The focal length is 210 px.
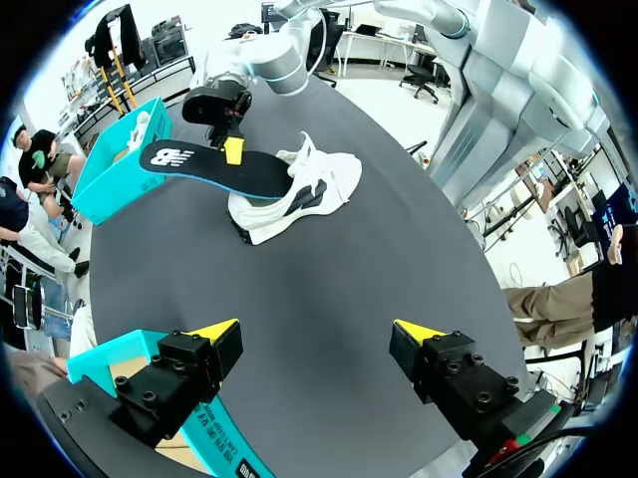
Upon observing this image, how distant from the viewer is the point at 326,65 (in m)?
2.20

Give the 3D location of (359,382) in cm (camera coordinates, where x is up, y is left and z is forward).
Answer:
(-23.5, -7.1, 29.5)

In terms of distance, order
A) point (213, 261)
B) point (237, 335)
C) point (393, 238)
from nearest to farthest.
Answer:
point (237, 335)
point (213, 261)
point (393, 238)

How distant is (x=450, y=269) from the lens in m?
0.39

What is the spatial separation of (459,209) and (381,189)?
0.60 meters

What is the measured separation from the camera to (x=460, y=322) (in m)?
0.34

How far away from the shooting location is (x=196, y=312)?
1.061ft

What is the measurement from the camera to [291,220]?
384mm

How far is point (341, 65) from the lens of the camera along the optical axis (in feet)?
7.26

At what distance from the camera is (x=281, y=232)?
1.309 ft

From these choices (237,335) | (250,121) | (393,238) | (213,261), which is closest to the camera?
(237,335)

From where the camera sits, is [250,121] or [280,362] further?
[250,121]

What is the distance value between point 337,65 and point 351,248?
3.58 metres

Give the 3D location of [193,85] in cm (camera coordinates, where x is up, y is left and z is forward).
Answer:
(177.0, 137.4, 152.9)

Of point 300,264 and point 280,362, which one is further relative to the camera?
point 300,264

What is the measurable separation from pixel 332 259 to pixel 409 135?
1.95m

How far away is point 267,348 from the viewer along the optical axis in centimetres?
31.2

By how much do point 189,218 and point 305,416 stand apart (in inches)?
17.79

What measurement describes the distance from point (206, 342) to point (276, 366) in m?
0.28

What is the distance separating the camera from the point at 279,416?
10.24 inches

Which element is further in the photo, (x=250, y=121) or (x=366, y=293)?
(x=250, y=121)

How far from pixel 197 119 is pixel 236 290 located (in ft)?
1.03

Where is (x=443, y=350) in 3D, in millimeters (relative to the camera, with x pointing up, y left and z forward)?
(-44, -52, 67)
